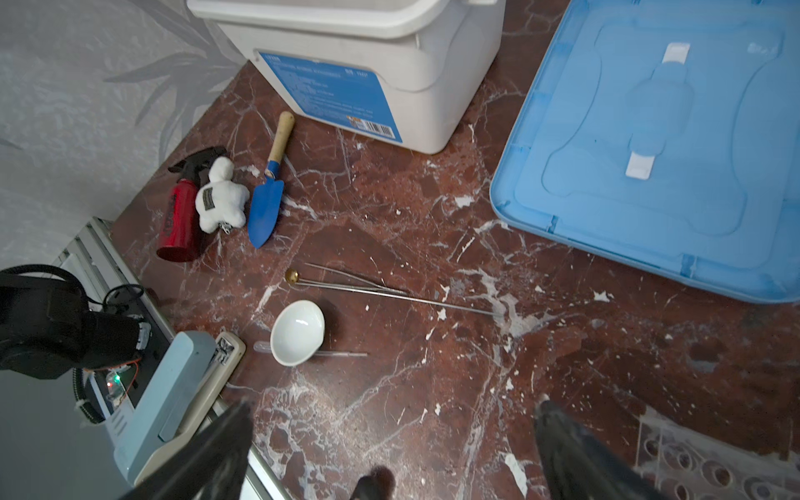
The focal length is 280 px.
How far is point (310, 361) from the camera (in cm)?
31.5
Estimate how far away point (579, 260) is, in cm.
26.8
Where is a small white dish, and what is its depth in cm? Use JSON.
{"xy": [298, 328], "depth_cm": 31.9}
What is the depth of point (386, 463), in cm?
25.9
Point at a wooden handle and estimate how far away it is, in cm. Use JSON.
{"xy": [287, 118], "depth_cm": 44.3}
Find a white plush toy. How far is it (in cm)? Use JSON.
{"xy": [221, 198], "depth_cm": 39.4}
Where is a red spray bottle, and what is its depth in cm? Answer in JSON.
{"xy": [179, 240], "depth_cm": 39.2}
